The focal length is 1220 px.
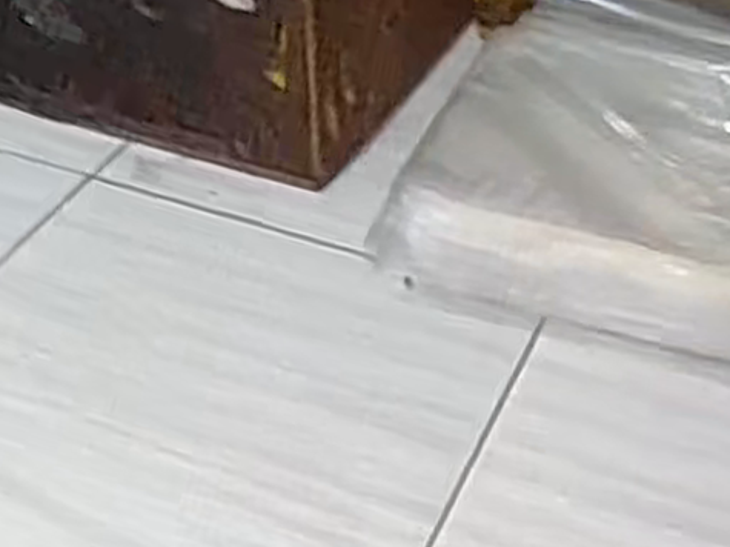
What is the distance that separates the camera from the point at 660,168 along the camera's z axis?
0.92 meters

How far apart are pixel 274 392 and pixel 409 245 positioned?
16.1cm

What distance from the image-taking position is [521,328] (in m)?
0.84

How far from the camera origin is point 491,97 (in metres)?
1.00

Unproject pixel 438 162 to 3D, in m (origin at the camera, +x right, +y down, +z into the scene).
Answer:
(0.057, -0.086, 0.936)

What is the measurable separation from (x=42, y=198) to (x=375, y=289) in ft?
0.91

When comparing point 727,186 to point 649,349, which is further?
point 727,186

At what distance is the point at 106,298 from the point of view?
889mm

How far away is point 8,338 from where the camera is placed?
2.782ft

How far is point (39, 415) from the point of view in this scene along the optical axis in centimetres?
80.0

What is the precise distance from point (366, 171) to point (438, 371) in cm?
25.4

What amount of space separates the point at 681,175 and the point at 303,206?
29.0cm

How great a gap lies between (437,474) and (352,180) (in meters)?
0.31

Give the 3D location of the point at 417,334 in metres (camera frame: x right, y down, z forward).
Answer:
(0.037, 0.042, 0.846)

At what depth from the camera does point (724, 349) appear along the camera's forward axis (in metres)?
0.81

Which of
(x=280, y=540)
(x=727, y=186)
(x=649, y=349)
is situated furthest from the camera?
(x=727, y=186)

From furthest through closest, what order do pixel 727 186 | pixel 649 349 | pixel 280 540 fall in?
pixel 727 186, pixel 649 349, pixel 280 540

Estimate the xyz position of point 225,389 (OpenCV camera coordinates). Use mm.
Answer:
(-94, 78, 823)

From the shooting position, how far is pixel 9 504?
2.433 ft

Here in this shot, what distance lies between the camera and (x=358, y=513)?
0.74 m

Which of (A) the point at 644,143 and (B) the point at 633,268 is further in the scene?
(A) the point at 644,143

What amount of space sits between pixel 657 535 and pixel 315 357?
0.26 m
